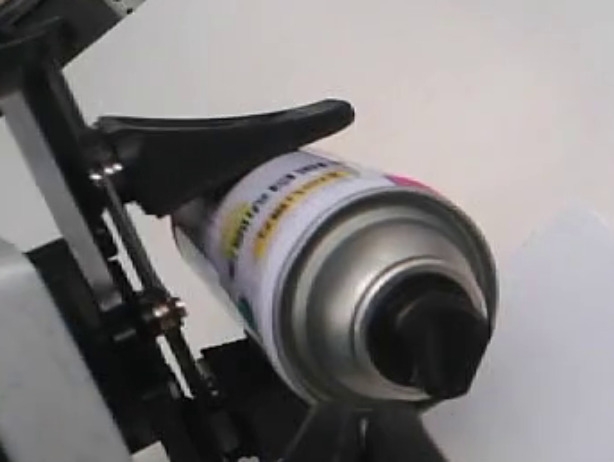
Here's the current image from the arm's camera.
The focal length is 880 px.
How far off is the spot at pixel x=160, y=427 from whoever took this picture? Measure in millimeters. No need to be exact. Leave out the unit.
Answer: 264
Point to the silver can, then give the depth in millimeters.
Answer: x=317, y=230, 206 mm
